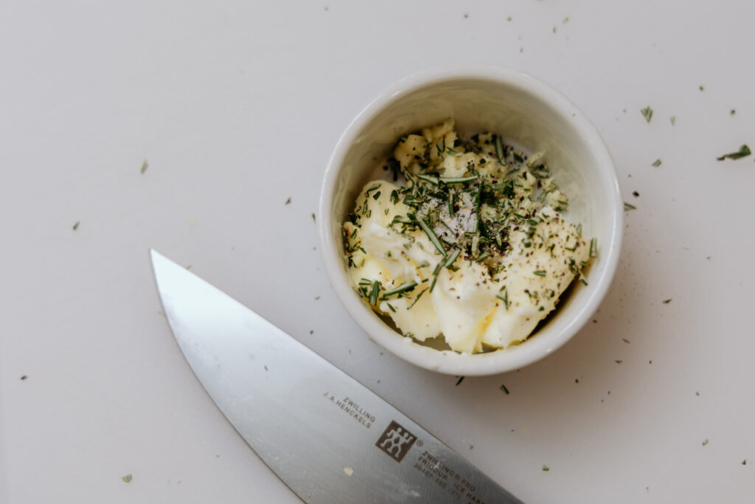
Q1. Which object lies further away from the lens, the herb butter at x=464, y=242 or the surface at x=140, y=168?
(1) the surface at x=140, y=168
(2) the herb butter at x=464, y=242
A1. 1

Q2. The white ceramic ramekin — depth?
(1) 45.4 cm
(2) 31.9 cm
A2. 2

Q3. What depth does the camera see the surface at x=633, y=148 at?
(1) 34.5 cm
(2) 65.4 cm
A3. 1

